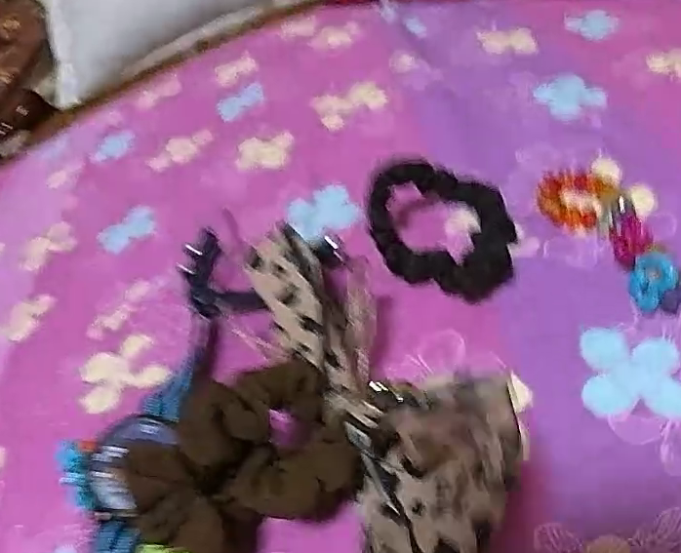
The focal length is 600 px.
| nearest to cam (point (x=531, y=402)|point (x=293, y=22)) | point (x=531, y=402) |
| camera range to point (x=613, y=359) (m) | 0.180 |
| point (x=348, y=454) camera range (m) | 0.162 |
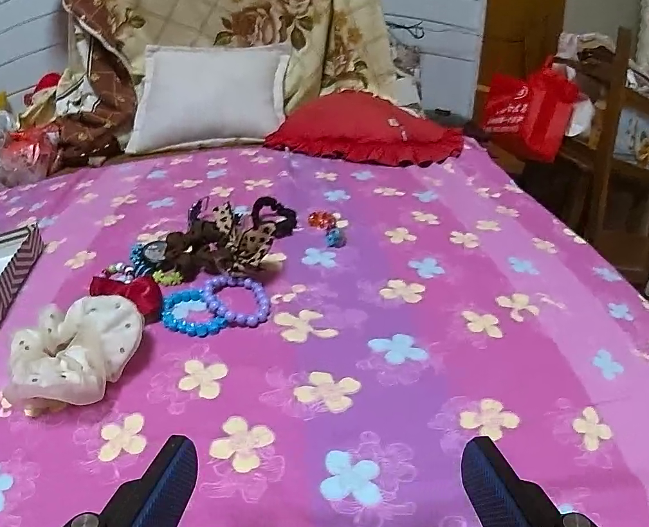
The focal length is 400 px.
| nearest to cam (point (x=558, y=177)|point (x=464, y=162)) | point (x=464, y=162) |
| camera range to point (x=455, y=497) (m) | 0.197 |
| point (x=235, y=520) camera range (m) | 0.181 |
